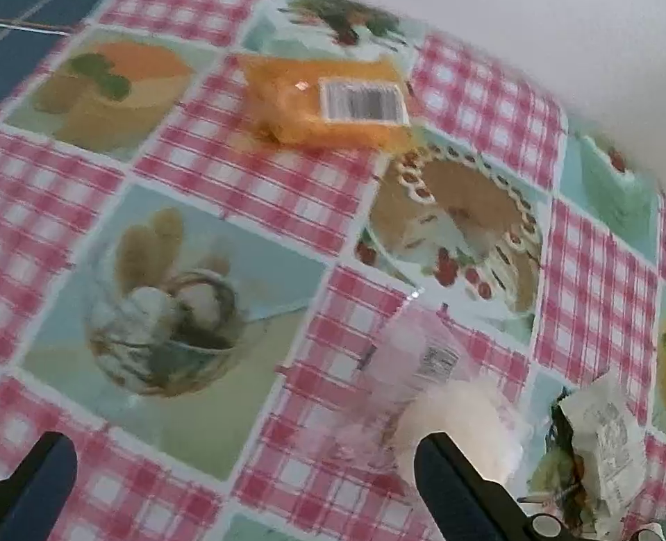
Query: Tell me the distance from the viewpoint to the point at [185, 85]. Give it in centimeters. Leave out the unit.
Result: 24.9
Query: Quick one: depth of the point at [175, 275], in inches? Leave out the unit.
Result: 7.7
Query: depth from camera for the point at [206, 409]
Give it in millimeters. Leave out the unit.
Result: 173
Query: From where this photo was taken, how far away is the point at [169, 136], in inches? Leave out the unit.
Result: 9.0
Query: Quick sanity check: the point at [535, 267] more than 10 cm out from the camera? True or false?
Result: True
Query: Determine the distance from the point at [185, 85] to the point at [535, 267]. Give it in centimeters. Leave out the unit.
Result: 24.9
